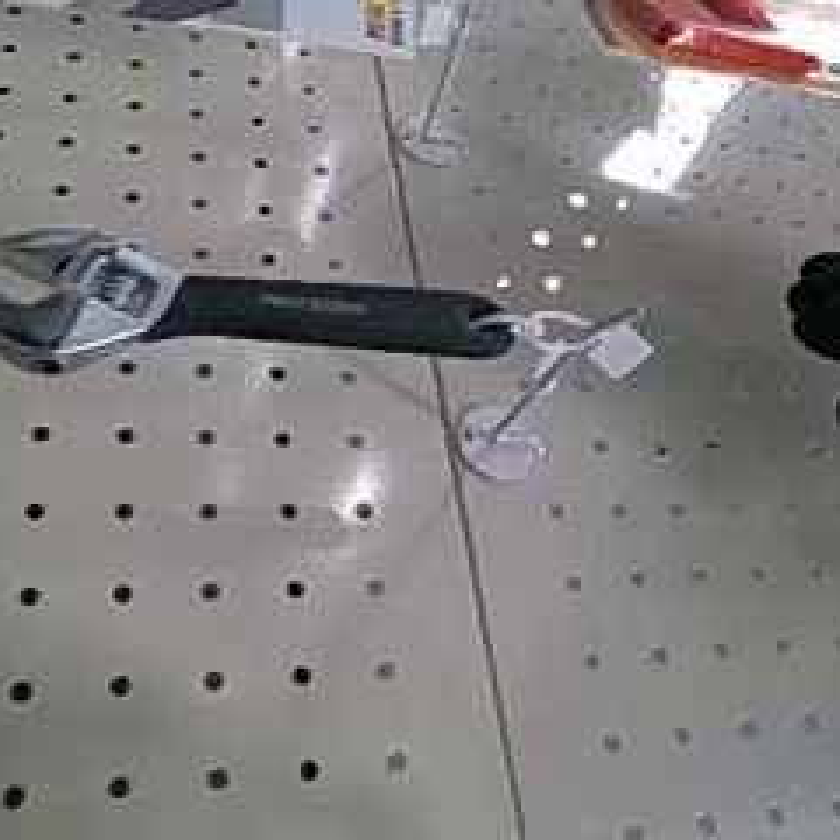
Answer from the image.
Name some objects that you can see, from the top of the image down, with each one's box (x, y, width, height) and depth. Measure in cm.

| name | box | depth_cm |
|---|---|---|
| metal pegboard hook | [399, 4, 73, 164] | 38.8 |
| metal pegboard hook | [458, 308, 186, 175] | 30.9 |

